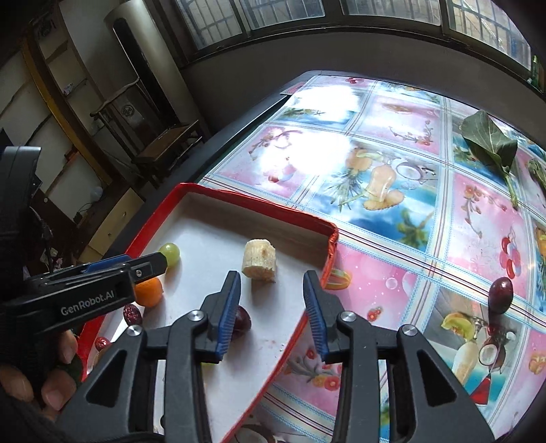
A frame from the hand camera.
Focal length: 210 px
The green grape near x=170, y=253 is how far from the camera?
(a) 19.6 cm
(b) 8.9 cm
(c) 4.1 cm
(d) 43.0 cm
a

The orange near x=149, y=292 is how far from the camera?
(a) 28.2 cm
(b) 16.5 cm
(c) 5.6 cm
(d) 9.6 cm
b

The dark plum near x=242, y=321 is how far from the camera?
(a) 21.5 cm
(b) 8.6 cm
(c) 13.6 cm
c

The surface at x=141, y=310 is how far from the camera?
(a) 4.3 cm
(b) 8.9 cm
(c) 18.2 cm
c

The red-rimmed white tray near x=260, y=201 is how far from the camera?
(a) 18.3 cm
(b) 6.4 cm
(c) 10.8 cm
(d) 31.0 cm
a

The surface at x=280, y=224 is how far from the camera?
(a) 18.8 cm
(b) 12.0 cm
a

